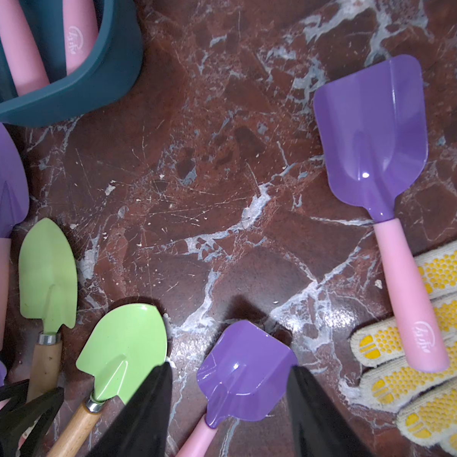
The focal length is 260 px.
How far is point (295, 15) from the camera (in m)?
0.195
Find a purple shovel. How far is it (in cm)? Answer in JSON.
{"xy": [242, 373], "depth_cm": 22.6}
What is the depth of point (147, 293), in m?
0.242
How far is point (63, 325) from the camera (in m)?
0.261
